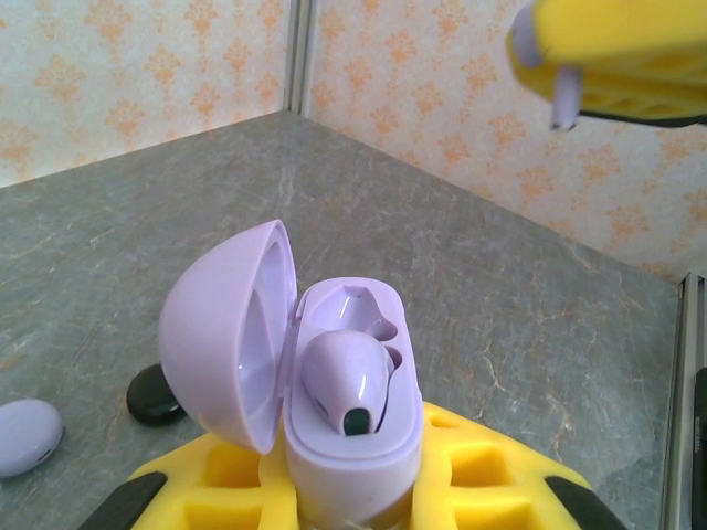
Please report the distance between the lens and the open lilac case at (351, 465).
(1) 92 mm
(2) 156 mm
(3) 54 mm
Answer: 3
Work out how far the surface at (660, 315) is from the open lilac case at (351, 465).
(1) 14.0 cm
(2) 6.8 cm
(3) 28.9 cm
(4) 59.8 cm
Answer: 4
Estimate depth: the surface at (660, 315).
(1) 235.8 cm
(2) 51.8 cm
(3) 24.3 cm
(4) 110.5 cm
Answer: 2
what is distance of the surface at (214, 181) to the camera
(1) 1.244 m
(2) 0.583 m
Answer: 2
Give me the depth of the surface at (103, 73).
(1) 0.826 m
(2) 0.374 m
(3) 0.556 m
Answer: 3
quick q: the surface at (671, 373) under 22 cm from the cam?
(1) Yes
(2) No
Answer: 2
